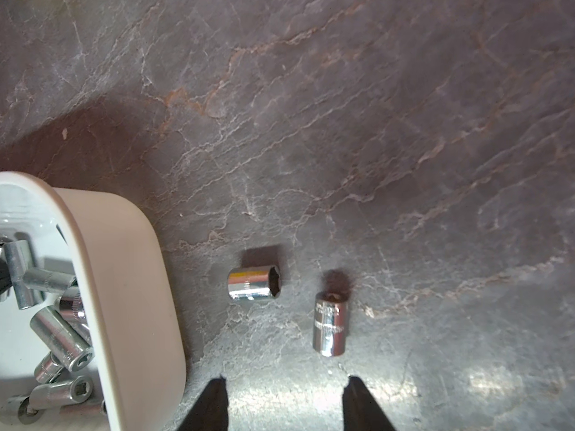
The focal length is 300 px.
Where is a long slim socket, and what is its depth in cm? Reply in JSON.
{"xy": [72, 392], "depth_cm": 21.3}
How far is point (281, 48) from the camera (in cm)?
15.9
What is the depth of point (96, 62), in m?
0.203
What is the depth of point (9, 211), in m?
0.187
